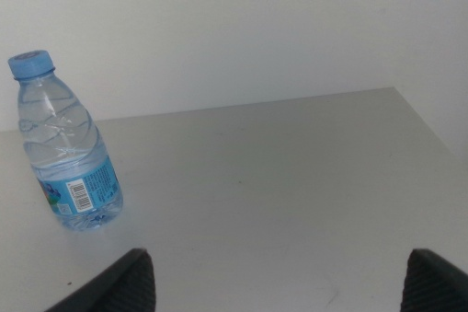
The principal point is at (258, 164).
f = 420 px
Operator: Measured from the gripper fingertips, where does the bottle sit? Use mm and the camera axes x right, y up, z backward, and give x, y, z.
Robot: [-172, 46, -240]
